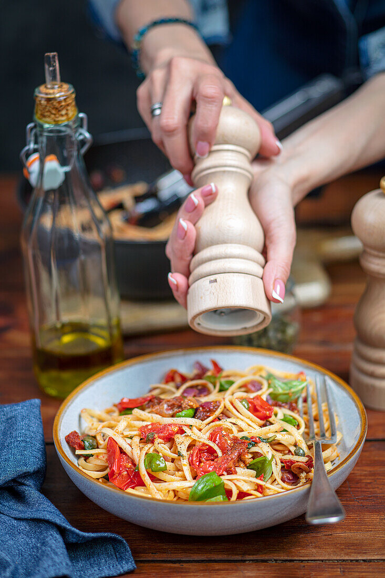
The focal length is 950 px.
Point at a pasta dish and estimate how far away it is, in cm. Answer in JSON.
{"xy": [206, 436], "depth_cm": 68.9}
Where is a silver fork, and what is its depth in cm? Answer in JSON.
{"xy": [321, 482], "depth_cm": 62.4}
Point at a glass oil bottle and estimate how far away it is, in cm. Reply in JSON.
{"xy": [67, 247], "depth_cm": 83.6}
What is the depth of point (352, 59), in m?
1.232
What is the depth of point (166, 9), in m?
1.039
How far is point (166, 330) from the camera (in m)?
0.983
